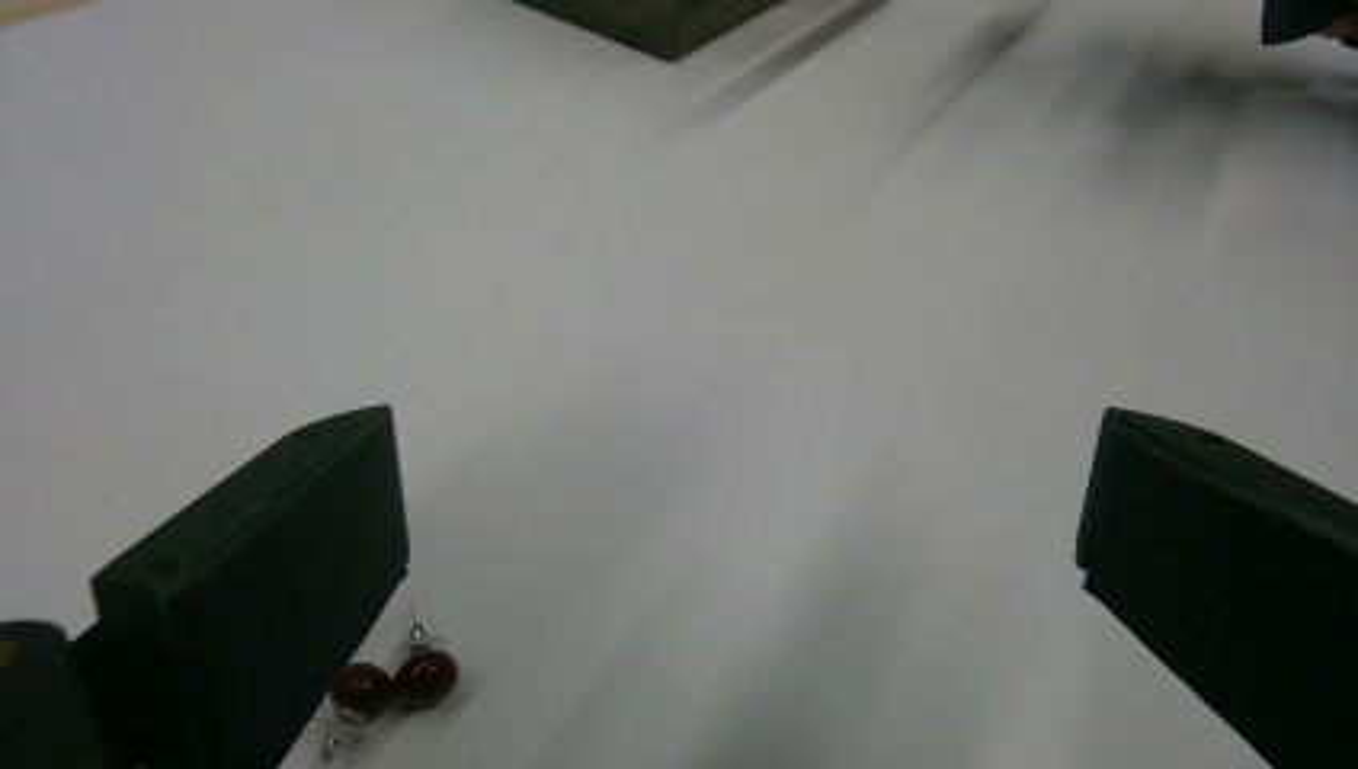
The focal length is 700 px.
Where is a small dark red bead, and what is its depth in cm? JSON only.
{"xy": [427, 677], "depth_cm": 13.6}
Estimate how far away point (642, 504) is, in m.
0.17
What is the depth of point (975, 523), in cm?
17.4
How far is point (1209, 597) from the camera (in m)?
0.07
